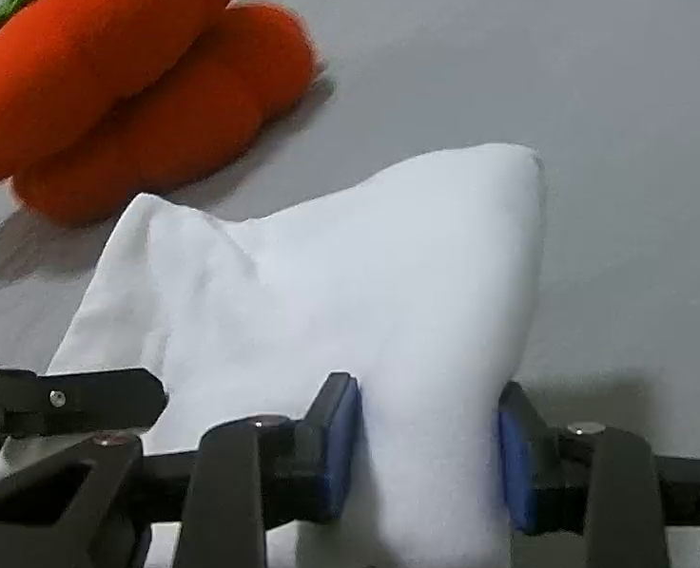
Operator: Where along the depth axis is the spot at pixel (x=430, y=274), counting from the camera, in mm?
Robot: 165 millimetres.
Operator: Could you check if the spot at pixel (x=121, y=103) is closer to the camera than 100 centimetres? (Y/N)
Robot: Y.
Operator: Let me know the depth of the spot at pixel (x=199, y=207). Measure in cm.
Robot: 61.1 centimetres.
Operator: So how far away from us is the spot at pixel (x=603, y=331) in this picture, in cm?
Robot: 29.7 centimetres.
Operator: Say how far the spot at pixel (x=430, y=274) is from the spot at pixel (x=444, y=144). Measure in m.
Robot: 0.367 metres.
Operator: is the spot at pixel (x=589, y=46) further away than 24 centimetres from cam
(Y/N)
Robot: Y.
